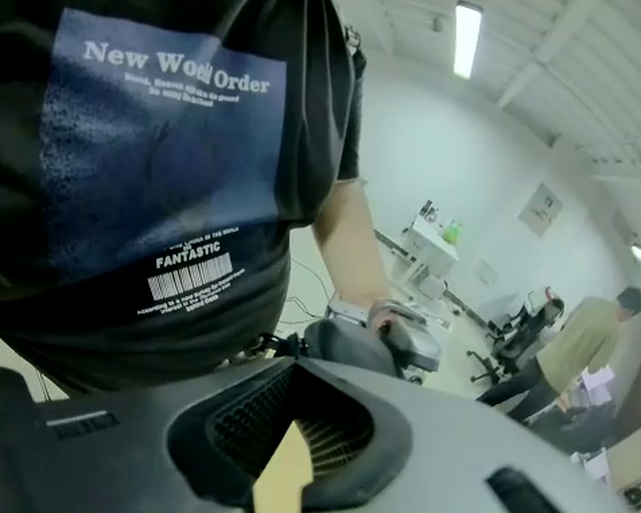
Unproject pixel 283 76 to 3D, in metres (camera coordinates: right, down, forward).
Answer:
(-0.022, -0.127, 0.113)

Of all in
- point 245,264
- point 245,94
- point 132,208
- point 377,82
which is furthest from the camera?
point 377,82

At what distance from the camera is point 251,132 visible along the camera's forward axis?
115 mm

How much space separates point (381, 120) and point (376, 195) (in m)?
1.193

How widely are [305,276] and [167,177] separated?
206.1 centimetres

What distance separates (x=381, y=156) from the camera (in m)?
2.974

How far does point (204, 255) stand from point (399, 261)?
339.6 cm

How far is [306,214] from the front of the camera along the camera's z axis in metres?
0.205

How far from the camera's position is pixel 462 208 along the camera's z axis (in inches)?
103.84

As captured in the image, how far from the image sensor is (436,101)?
234.6cm

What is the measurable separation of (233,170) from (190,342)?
12.7 centimetres

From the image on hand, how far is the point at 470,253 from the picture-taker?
8.966 feet

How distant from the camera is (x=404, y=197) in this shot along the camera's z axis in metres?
3.007

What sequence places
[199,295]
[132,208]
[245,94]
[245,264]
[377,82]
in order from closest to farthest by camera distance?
[132,208] → [245,94] → [199,295] → [245,264] → [377,82]

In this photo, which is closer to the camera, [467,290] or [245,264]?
[245,264]

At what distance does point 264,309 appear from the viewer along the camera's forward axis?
0.626 ft

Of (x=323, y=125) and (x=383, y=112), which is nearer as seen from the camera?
(x=323, y=125)

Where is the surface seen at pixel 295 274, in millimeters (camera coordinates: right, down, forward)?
(-261, 185, 2115)

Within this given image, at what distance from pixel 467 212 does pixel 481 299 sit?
138.5 centimetres

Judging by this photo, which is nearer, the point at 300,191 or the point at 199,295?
the point at 199,295

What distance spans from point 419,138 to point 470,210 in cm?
127.5

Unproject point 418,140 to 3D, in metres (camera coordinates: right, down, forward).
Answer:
(1.467, -1.692, 2.658)

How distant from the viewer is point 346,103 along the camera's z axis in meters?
0.178
